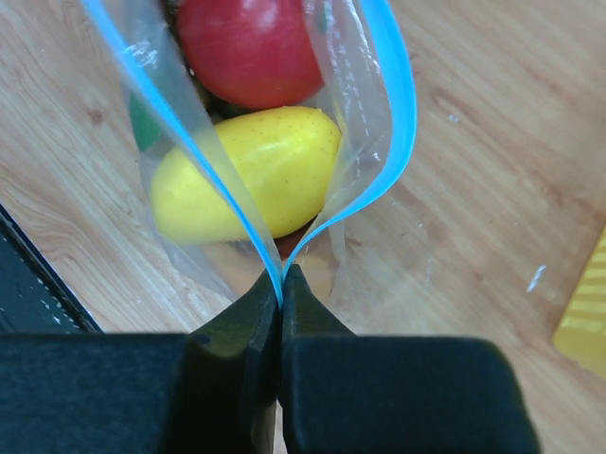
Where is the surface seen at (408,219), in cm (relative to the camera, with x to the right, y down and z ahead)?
(9.4, -0.4, 31.9)

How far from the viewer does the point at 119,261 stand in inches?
12.48

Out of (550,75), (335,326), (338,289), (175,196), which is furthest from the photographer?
(550,75)

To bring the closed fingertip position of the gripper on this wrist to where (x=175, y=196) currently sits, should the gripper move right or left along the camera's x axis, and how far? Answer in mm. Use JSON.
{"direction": "left", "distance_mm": 56}

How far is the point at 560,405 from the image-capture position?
0.288 m

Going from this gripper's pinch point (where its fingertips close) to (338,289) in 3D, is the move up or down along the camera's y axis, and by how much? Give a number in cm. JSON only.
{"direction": "down", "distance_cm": 3.5}

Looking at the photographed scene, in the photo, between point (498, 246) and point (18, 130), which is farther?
point (18, 130)

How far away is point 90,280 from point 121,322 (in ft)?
0.151

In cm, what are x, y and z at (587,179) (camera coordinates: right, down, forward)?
(25.4, -4.0, 32.2)

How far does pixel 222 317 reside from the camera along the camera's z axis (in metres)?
0.091

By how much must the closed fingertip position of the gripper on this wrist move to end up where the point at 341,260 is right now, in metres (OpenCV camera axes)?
(0.041, 0.011, 0.163)

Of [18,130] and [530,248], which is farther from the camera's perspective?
[18,130]

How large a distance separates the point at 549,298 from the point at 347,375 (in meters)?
0.344

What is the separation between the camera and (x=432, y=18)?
35.5cm

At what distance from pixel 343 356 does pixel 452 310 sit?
303 millimetres

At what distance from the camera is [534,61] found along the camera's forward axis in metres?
0.344

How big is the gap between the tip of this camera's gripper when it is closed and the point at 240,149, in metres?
0.068

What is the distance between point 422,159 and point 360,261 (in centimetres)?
10.8

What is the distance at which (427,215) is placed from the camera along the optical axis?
1.047ft

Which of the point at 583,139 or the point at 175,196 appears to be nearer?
the point at 175,196

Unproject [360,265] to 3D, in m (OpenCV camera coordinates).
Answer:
(0.051, 0.035, 0.312)

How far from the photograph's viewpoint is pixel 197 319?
1.006 feet

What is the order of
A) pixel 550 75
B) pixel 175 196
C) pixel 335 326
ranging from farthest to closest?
pixel 550 75 > pixel 175 196 > pixel 335 326

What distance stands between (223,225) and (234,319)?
0.335ft

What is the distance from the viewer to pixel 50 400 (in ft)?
0.098

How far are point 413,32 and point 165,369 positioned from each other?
39.6cm

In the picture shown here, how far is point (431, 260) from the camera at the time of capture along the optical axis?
312mm
